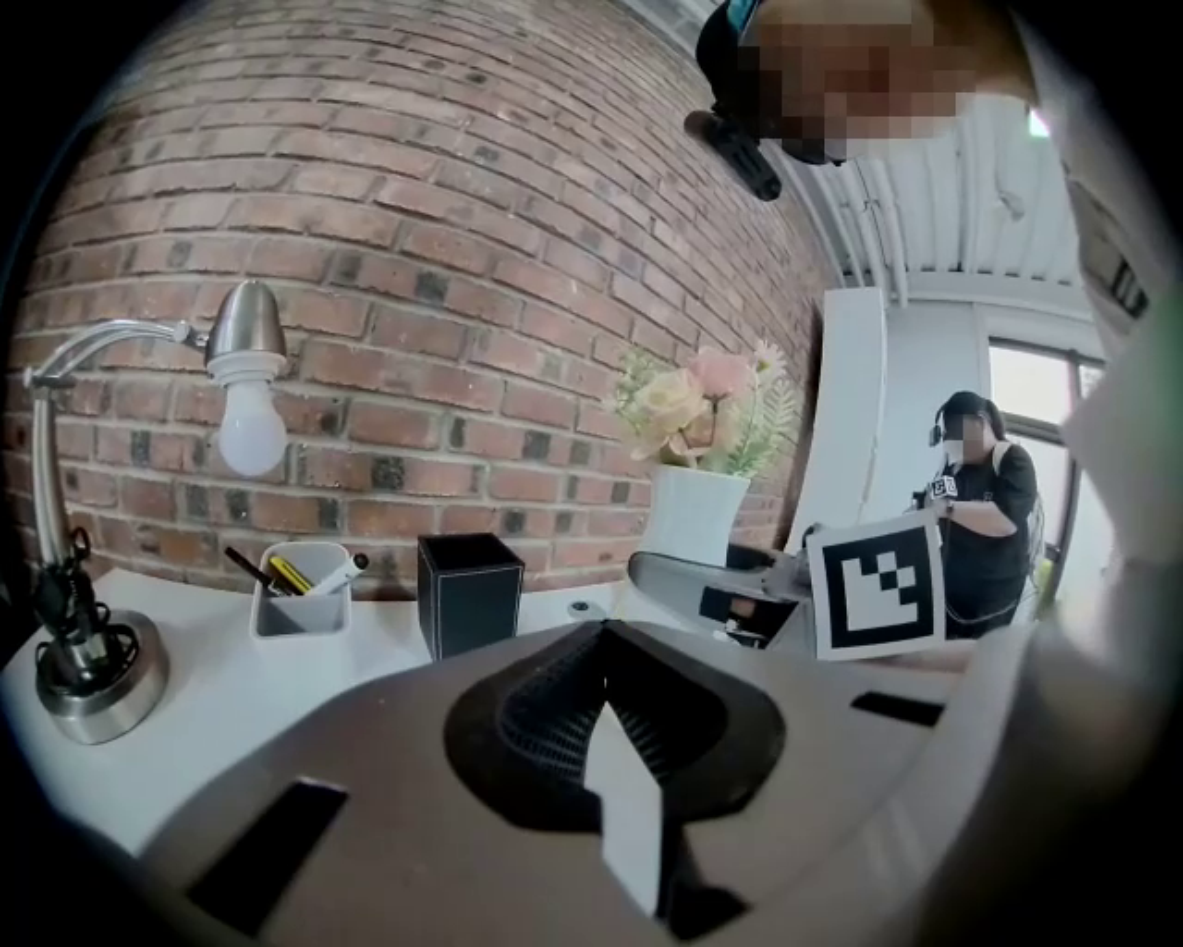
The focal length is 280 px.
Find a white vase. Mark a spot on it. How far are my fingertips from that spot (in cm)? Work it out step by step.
Where the fingertips would meet: at (614, 604), depth ≈ 11.0 cm
White vase: at (695, 504), depth ≈ 17.9 cm
Forward = object depth − fingertip depth = 17.9 − 11.0 = 6.9 cm
Right of the fingertips ≈ 5.9 cm
Down from the fingertips ≈ -3.5 cm
Total distance = √(forward² + right² + down²) = √(6.9² + 5.9² + (-3.5)²) = 9.7 cm
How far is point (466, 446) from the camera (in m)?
0.344
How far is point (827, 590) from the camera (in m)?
0.102
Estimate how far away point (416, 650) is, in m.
0.241
